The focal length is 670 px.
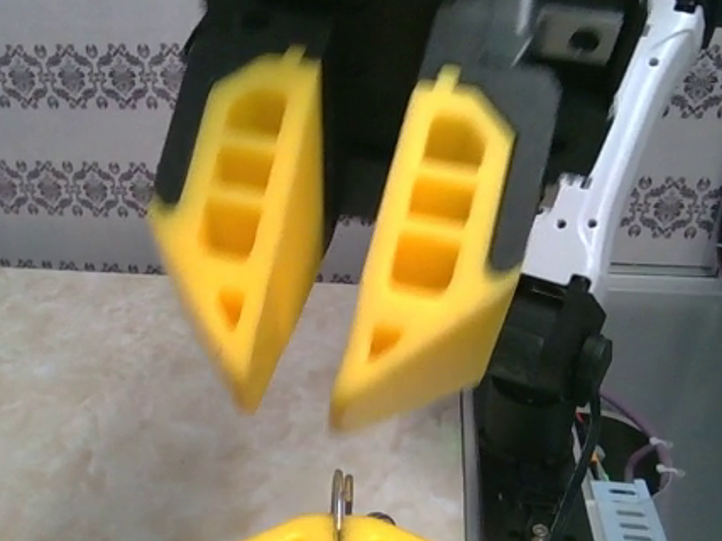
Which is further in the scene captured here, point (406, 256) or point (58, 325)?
point (58, 325)

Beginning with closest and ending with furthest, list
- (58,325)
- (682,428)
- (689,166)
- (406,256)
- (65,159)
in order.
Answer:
(406,256) < (682,428) < (58,325) < (689,166) < (65,159)

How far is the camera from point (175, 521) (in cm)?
44.0

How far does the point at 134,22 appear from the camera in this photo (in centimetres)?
69.7

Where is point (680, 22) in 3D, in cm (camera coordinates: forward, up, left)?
(42.1, 15.1, -19.5)

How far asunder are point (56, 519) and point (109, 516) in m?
0.036

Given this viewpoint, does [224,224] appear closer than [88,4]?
Yes

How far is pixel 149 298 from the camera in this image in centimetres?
70.7

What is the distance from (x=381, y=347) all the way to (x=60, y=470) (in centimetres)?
45.7

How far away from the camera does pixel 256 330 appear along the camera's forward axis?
0.110 m

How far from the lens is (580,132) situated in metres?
0.155

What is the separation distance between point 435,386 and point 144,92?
695 mm

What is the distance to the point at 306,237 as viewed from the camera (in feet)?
0.457

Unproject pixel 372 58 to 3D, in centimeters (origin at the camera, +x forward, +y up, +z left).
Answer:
(14.7, 4.6, -0.2)

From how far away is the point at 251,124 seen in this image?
0.422 ft

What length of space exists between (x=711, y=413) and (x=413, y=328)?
1.709 ft

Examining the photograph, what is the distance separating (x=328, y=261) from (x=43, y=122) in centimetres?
36.8

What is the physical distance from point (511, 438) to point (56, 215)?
2.056 ft

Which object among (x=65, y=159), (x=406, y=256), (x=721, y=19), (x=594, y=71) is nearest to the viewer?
(x=406, y=256)

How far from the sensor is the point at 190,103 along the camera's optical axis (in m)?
0.125

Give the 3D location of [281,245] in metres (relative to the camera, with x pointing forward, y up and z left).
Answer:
(0.117, 0.004, 0.014)

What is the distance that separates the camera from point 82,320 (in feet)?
2.193

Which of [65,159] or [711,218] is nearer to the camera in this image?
[711,218]
